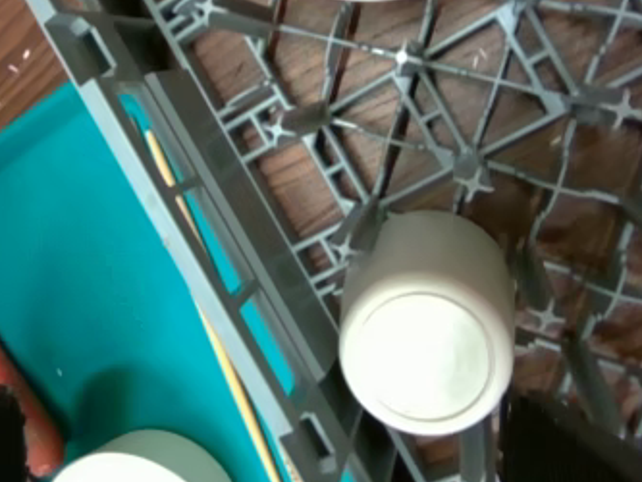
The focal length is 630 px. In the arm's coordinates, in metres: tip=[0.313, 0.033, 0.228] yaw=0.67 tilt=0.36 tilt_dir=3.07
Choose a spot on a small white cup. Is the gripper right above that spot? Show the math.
Small white cup: at (428, 284)
Where the gripper would land: (388, 180)
Gap right in the image ≈ 0.023 m
Gap up in the image ≈ -0.016 m
Image right, in the arm's axes = (cos(yaw), sin(yaw)) = (cos(0.67), sin(0.67)) = (0.784, 0.621)
Image up, in the arm's axes = (-sin(yaw), cos(yaw)) = (-0.621, 0.784)
Move = gap right × image right + gap up × image up = 0.023 × (0.784, 0.621) + (-0.016) × (-0.621, 0.784) = (0.028, 0.002) m
Goal = tip + move = (0.313, 0.033) + (0.028, 0.002) = (0.341, 0.035) m
Length of the move = √(0.028² + 0.002²) = 0.028 m
Lined up (within 0.02 m)? 0.028 ≥ 0.02, so no
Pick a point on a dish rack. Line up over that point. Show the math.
Dish rack: at (604, 147)
Where the gripper would land: (388, 180)
Gap right in the image ≈ 0.096 m
Gap up in the image ≈ 0.020 m
Image right, in the arm's axes = (cos(yaw), sin(yaw)) = (cos(0.67), sin(0.67)) = (0.784, 0.621)
Image up, in the arm's axes = (-sin(yaw), cos(yaw)) = (-0.621, 0.784)
Move = gap right × image right + gap up × image up = 0.096 × (0.784, 0.621) + 0.020 × (-0.621, 0.784) = (0.063, 0.075) m
Goal = tip + move = (0.313, 0.033) + (0.063, 0.075) = (0.376, 0.108) m
Length of the move = √(0.063² + 0.075²) = 0.098 m
Lined up already (within 0.02 m)? 0.098 ≥ 0.02, so no
